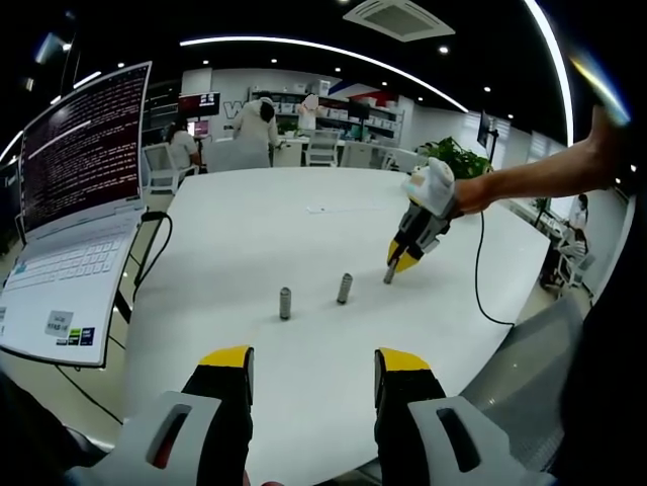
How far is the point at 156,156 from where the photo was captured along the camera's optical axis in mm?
1638

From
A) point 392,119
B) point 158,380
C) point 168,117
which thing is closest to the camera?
point 158,380

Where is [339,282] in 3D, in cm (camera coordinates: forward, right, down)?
(38.6, 3.7, 5.5)

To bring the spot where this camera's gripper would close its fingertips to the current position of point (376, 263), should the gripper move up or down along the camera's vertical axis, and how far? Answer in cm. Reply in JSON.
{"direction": "up", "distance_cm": 3.5}

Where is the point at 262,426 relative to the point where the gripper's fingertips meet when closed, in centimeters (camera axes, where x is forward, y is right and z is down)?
(5.6, -6.5, 13.2)

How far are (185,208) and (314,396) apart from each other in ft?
2.17

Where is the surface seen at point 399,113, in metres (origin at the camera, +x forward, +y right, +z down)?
(5.596, 2.661, -4.563)

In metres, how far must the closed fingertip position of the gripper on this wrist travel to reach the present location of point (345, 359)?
0.17

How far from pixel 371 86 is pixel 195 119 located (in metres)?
5.37

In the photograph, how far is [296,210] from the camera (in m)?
0.64

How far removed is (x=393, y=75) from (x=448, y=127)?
7.490ft

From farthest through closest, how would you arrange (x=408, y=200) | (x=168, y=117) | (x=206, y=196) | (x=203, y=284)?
(x=168, y=117) > (x=408, y=200) > (x=206, y=196) > (x=203, y=284)

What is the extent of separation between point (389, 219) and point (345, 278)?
0.42m

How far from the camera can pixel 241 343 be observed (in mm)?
261

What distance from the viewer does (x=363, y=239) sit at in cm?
52.7

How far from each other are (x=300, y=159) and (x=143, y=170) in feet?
8.46

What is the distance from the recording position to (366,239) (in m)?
0.53

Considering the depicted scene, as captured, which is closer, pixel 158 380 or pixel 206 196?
pixel 158 380

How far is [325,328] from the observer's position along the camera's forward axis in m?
0.30

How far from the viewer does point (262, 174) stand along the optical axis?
38.18 inches

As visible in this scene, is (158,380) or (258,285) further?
(258,285)

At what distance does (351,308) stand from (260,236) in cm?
27.7

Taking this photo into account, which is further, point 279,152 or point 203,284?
point 279,152

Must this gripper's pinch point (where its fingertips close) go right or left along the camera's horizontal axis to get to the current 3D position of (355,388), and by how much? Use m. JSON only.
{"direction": "right", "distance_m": 0.042}

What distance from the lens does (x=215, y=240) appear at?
0.46 meters

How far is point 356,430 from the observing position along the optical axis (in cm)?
17.6

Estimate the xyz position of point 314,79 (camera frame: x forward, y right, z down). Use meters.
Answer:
(4.575, -0.112, -4.873)
